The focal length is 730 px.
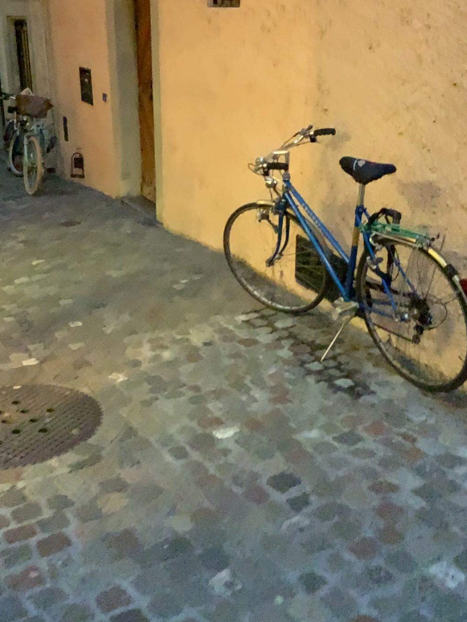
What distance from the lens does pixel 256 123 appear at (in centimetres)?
431

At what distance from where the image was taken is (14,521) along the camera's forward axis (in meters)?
2.20

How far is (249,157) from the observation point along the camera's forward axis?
445 cm

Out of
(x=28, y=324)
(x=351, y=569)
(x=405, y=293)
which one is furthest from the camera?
(x=28, y=324)

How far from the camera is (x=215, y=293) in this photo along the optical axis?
4323mm

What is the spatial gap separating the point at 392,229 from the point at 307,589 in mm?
1478

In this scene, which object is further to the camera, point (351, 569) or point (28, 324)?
point (28, 324)

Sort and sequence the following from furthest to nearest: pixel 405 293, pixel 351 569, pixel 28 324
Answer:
pixel 28 324
pixel 405 293
pixel 351 569

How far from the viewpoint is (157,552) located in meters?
2.07

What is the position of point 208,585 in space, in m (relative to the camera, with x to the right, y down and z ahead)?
(-0.06, 0.72, 1.94)

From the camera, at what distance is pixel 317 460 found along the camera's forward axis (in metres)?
2.56

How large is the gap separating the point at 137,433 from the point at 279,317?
1.38 meters

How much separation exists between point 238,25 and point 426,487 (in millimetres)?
3061

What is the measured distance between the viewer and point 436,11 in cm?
278

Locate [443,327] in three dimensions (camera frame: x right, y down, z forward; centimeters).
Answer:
(87, 7, 303)

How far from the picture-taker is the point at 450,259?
2.98m

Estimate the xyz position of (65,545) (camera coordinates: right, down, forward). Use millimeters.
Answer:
(-473, 659, 2094)

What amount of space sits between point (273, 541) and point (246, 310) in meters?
2.03

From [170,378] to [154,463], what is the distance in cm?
73

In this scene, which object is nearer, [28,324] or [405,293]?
[405,293]

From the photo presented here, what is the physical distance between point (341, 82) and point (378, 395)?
4.96 ft

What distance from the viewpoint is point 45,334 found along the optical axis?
377cm
